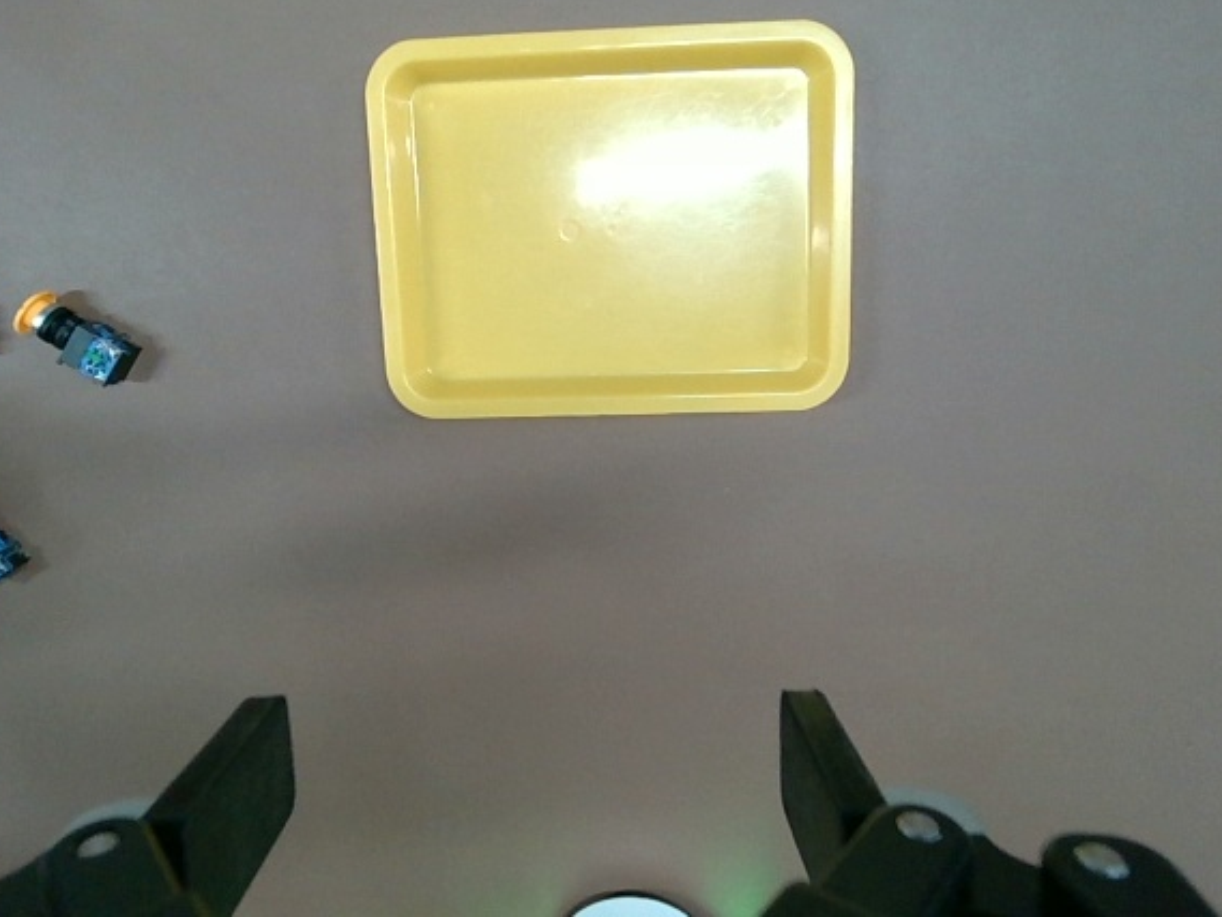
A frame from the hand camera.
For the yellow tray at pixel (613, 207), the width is 33.3 cm.
